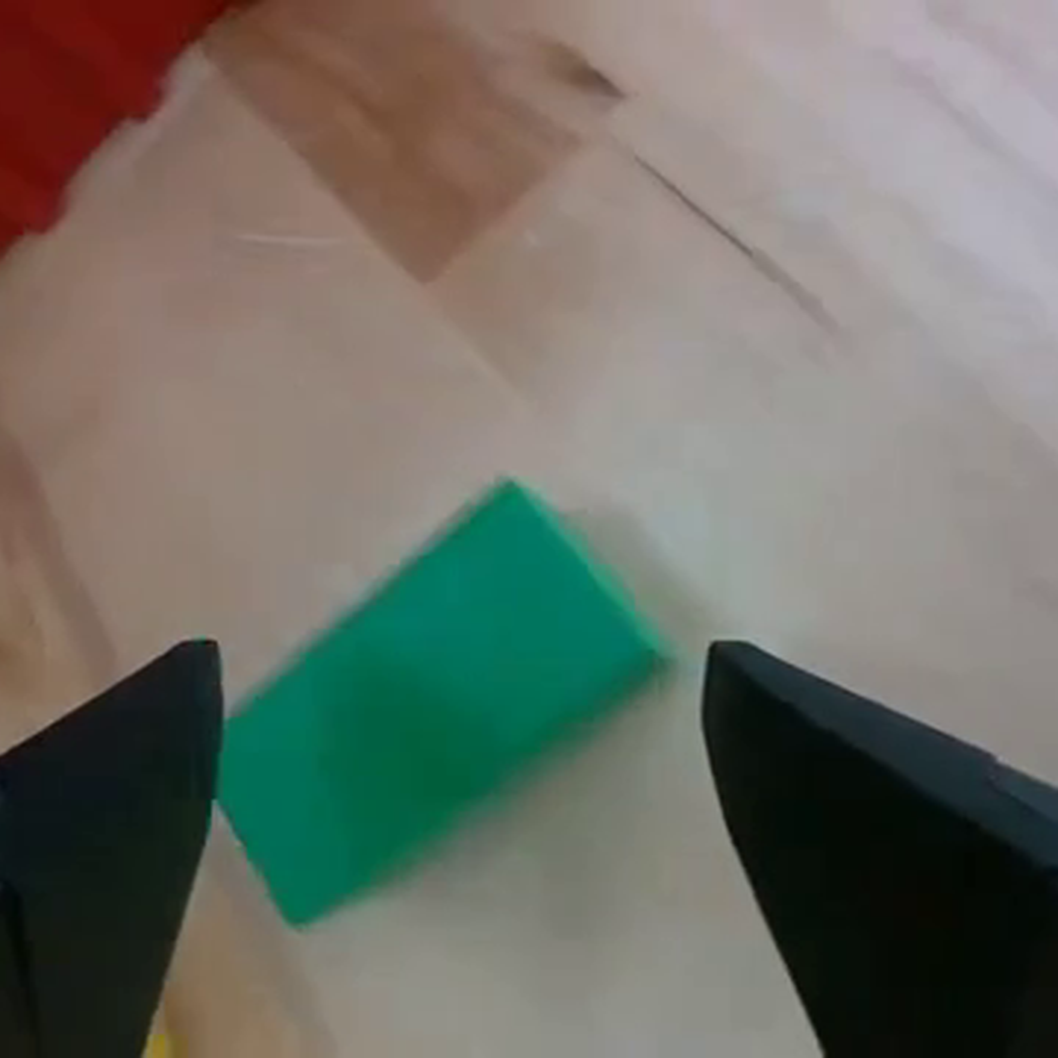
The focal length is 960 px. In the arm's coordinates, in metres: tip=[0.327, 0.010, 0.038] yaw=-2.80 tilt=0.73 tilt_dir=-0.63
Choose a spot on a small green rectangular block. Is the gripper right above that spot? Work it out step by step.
Small green rectangular block: pixel (436, 700)
Where the gripper would land: (530, 699)
Offset right in the image ≈ -0.013 m
Offset up in the image ≈ 0.000 m
Image right, in the arm's axes = (cos(yaw), sin(yaw)) = (cos(-2.80), sin(-2.80)) = (-0.942, -0.335)
Image up, in the arm's axes = (-sin(yaw), cos(yaw)) = (0.335, -0.942)
Move = offset right * image right + offset up * image up = -0.013 * (-0.942, -0.335) + 0.000 * (0.335, -0.942) = (0.012, 0.004) m
Goal = tip + move = (0.327, 0.010) + (0.012, 0.004) = (0.339, 0.014) m
Distance to move = sqrt(0.012^2 + 0.004^2) = 0.013 m
Lined up (within 0.02 m)? 0.013 < 0.02, so yes
